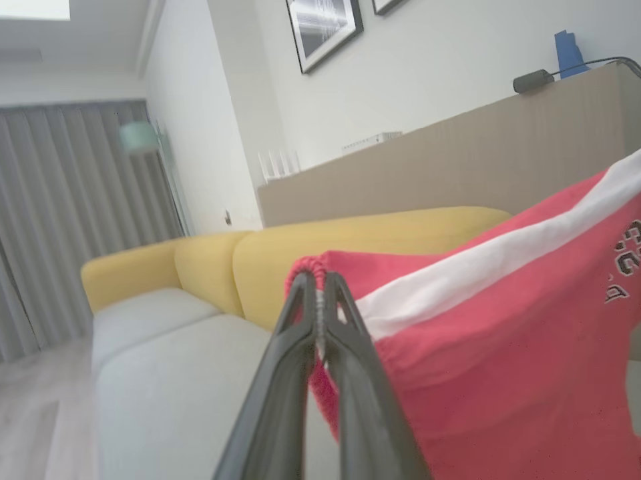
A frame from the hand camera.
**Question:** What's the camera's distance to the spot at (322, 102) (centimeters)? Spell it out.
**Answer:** one hundred sixty-one centimetres

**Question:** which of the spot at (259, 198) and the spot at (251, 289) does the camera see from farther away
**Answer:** the spot at (259, 198)

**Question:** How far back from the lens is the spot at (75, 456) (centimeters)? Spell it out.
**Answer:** one hundred nineteen centimetres

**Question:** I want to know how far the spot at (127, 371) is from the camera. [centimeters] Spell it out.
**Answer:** one hundred centimetres

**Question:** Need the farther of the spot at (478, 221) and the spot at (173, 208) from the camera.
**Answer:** the spot at (173, 208)

